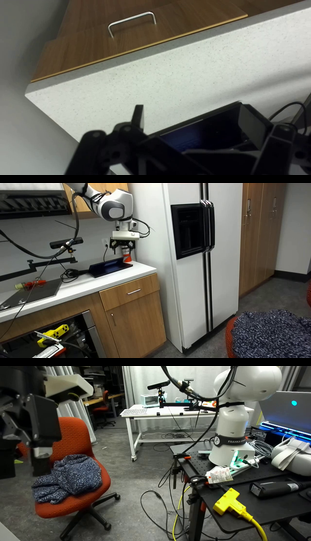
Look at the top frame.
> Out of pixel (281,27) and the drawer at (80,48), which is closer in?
The nearer one is pixel (281,27).
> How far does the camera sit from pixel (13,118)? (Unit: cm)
The camera is 42.9 cm from pixel (13,118).
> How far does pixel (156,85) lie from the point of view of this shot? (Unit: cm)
Around 38.5 cm.
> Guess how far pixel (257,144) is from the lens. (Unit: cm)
It's about 13.0 cm away.
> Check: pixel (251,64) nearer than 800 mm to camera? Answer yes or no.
Yes
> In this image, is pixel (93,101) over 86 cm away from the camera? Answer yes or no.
No
